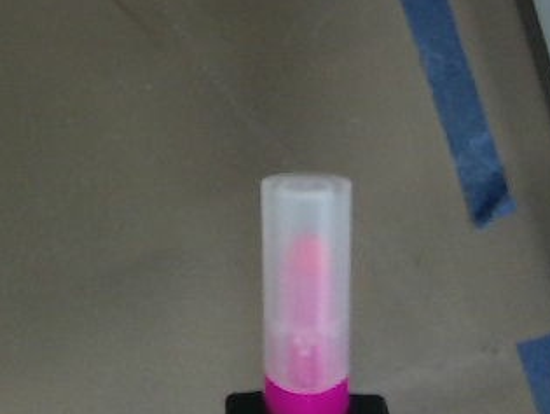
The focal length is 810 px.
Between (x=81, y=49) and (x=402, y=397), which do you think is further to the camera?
(x=402, y=397)

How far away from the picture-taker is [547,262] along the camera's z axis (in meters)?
0.196

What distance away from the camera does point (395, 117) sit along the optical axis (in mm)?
186

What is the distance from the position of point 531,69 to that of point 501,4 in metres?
0.016

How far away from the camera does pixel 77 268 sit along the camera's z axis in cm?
19.2

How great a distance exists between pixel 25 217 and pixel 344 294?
82mm

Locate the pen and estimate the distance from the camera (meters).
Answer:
(302, 325), 0.146 meters

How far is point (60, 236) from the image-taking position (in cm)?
18.9

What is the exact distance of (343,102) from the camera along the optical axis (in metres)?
0.184

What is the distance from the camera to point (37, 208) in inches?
7.38

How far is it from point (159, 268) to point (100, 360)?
28mm

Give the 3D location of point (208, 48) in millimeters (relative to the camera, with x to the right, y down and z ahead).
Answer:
(-15, -36, 180)

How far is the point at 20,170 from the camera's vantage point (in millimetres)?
185

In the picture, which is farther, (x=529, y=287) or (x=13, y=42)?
(x=529, y=287)

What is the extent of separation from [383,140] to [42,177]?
0.079 m

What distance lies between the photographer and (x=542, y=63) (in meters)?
0.180

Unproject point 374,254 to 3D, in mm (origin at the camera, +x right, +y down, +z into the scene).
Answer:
(23, 11, 194)

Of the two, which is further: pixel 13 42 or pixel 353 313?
pixel 353 313
